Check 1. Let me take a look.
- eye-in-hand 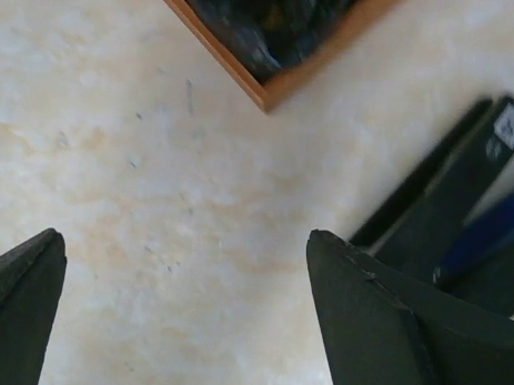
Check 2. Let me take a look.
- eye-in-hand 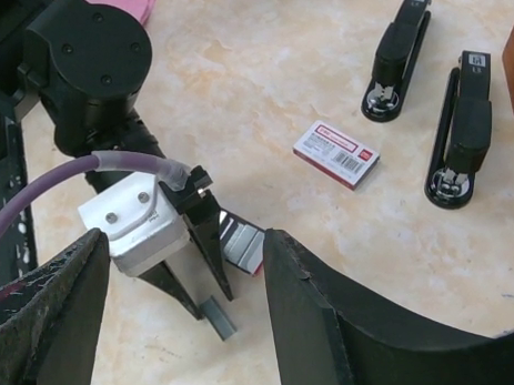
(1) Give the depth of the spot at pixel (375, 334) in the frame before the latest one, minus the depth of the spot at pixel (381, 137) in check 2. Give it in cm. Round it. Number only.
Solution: -36
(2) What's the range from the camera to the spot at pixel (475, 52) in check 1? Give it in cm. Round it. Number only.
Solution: 32
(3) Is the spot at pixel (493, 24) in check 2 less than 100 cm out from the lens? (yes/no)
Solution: yes
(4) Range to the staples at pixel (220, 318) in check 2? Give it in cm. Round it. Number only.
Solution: 39
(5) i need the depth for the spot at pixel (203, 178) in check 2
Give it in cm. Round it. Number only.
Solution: 31
